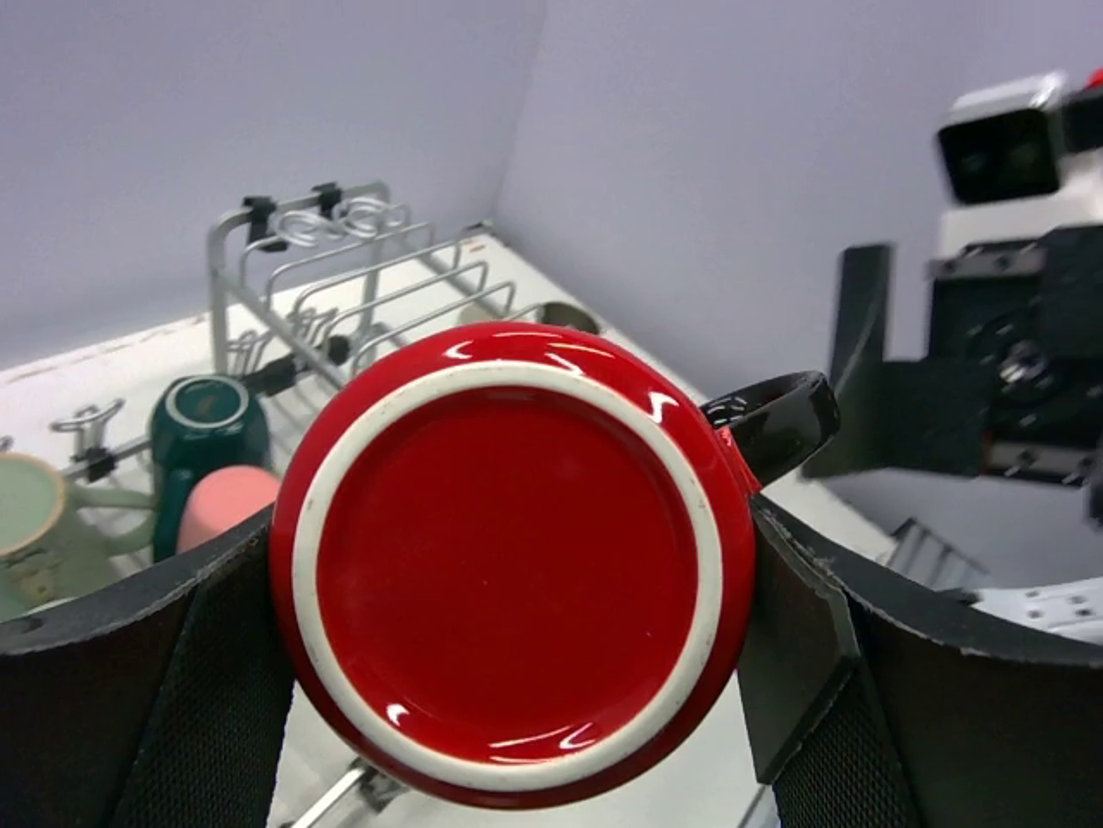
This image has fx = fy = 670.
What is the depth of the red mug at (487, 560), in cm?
11.2
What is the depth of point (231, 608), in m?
0.101
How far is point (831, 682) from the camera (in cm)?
8.5
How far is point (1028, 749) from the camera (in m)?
0.056
